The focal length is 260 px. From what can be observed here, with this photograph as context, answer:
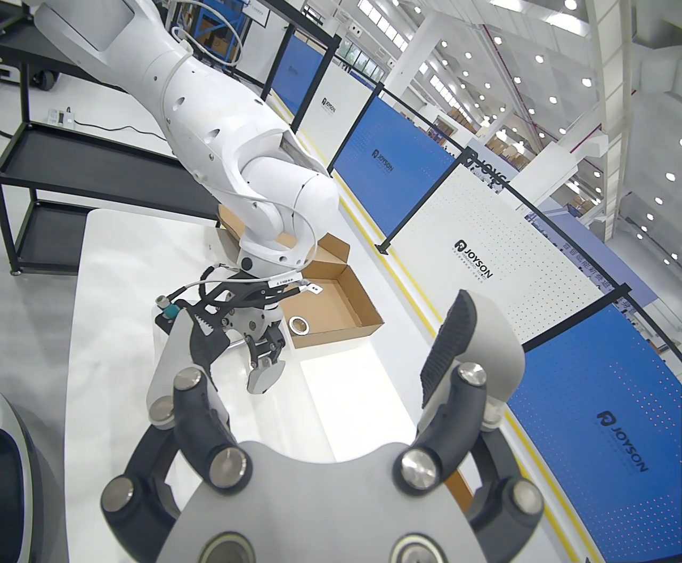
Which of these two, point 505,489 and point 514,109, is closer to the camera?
point 505,489

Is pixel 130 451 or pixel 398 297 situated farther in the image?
pixel 398 297

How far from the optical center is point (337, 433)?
462 mm

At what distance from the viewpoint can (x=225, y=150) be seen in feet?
0.828

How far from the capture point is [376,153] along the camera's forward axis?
220.3 centimetres

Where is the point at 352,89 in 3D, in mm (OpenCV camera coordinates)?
(184, -1821, 2456)

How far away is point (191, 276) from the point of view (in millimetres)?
519

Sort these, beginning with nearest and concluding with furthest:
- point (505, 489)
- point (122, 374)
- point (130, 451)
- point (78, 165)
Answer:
point (505, 489)
point (130, 451)
point (122, 374)
point (78, 165)

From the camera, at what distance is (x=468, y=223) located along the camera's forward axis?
1711mm

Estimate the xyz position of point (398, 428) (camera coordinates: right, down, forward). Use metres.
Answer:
(0.136, 0.320, 0.538)

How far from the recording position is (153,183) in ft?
2.882

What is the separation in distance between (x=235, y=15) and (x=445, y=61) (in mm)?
4566

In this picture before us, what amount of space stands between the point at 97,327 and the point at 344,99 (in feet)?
9.407

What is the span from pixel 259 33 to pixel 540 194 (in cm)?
479.0

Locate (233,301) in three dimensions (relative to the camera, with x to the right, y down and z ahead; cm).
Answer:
(-10.6, 2.7, 27.5)

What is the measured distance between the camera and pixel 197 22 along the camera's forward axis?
294.5 cm

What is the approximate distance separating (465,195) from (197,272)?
1.752 m

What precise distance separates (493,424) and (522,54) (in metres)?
5.973

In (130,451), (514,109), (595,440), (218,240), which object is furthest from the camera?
(514,109)

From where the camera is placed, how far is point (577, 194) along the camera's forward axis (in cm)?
446.7

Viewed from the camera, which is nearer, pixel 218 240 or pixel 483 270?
pixel 218 240

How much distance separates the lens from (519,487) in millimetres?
60

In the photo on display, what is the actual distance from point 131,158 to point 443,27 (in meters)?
6.138
